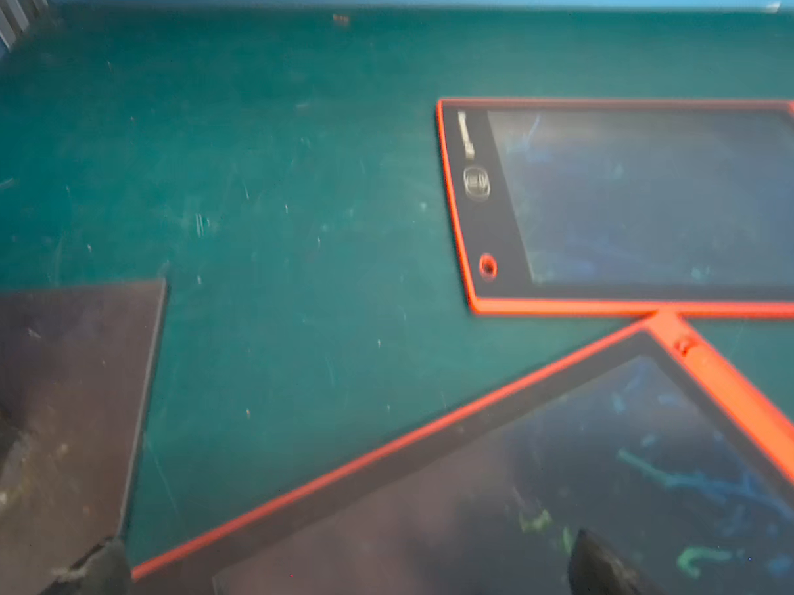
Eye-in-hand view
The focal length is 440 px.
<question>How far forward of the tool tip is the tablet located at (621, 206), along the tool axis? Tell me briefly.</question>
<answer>About 0.145 meters, forward only.</answer>
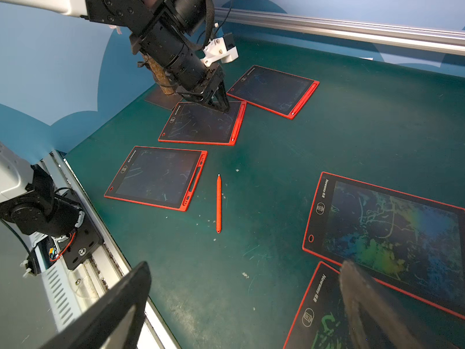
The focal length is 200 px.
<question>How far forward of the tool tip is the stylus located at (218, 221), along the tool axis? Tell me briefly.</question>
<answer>About 0.227 meters, forward only.</answer>
